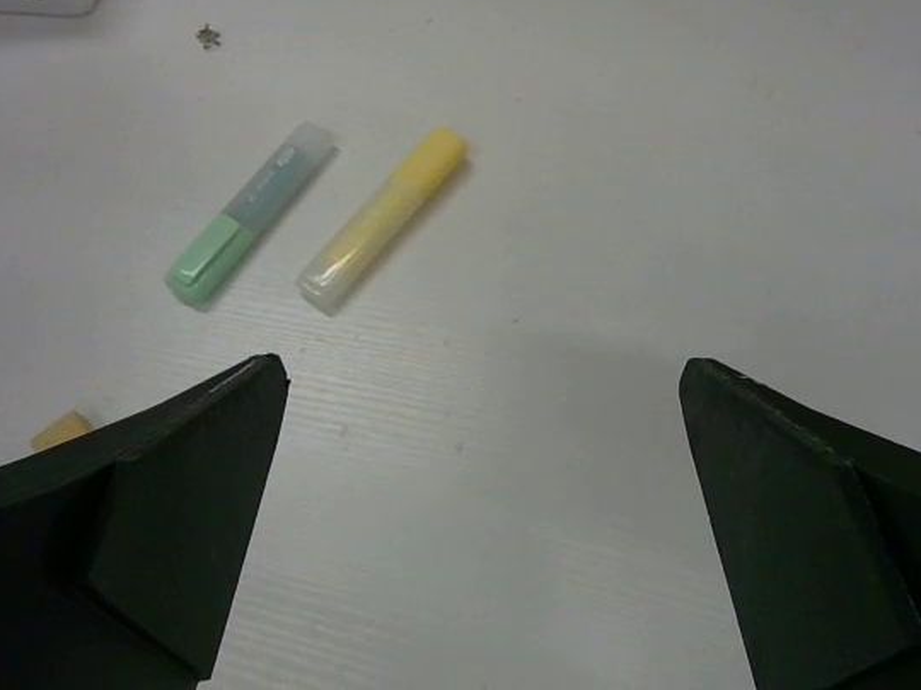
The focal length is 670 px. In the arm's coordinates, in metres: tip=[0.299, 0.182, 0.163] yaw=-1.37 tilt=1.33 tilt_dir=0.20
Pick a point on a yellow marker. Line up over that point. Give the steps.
Yellow marker: pixel (326, 280)
Where the gripper would land: (483, 495)
Offset right in the picture ≈ -0.078 m
Offset up in the picture ≈ 0.100 m
Picture right, in the arm's axes = (cos(yaw), sin(yaw)) = (cos(-1.37), sin(-1.37)) = (0.199, -0.980)
Picture up, in the arm's axes = (-sin(yaw), cos(yaw)) = (0.980, 0.199)
Move = offset right × picture right + offset up × picture up = -0.078 × (0.199, -0.980) + 0.100 × (0.980, 0.199) = (0.082, 0.096) m
Goal = tip + move = (0.299, 0.182) + (0.082, 0.096) = (0.381, 0.278) m
Length of the move = √(0.082² + 0.096²) = 0.126 m
Lined up before the move (within 0.02 m)? 0.126 ≥ 0.02, so no
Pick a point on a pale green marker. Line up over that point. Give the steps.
Pale green marker: pixel (217, 251)
Where the gripper would land: (483, 495)
Offset right in the picture ≈ -0.132 m
Offset up in the picture ≈ 0.114 m
Picture right, in the arm's axes = (cos(yaw), sin(yaw)) = (cos(-1.37), sin(-1.37)) = (0.199, -0.980)
Picture up, in the arm's axes = (-sin(yaw), cos(yaw)) = (0.980, 0.199)
Move = offset right × picture right + offset up × picture up = -0.132 × (0.199, -0.980) + 0.114 × (0.980, 0.199) = (0.085, 0.152) m
Goal = tip + move = (0.299, 0.182) + (0.085, 0.152) = (0.384, 0.334) m
Length of the move = √(0.085² + 0.152²) = 0.174 m
Lined up before the move (within 0.02 m)? 0.174 ≥ 0.02, so no
